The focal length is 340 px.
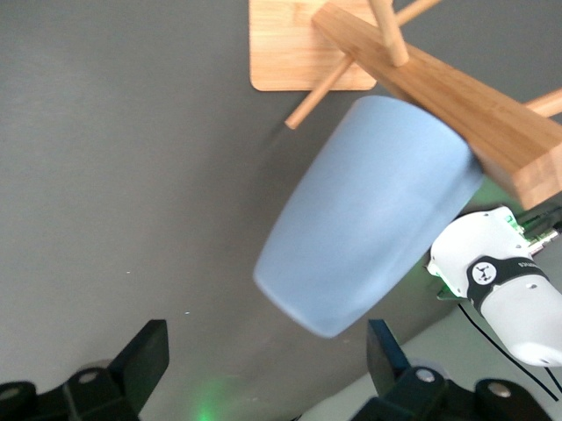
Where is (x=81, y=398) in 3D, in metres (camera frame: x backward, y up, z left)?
(-0.095, -0.053, 0.057)

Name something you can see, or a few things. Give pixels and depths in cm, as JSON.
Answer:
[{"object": "square base plate", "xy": [299, 45], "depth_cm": 39.1}, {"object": "cup", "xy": [369, 211], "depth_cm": 15.0}]

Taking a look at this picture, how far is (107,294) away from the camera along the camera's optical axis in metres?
0.607

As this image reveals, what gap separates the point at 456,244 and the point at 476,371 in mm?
321

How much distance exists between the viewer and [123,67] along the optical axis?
38.9 cm

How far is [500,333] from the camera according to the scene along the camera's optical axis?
500 millimetres

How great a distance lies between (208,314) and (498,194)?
59.6 cm

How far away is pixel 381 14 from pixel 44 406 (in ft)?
0.714

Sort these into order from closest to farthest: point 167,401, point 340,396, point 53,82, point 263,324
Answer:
point 53,82, point 263,324, point 167,401, point 340,396

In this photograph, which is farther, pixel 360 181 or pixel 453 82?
pixel 453 82

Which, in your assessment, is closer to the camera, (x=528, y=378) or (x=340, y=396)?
(x=528, y=378)

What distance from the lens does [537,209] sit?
62.4cm

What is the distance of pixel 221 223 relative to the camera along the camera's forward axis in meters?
0.550

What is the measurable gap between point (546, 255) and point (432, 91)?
0.670 meters

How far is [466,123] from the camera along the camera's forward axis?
15.6 centimetres

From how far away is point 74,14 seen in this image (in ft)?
1.153

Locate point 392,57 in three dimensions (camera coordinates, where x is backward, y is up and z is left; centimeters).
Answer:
(-20.7, 9.5, -6.7)

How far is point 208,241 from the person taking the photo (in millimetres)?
569
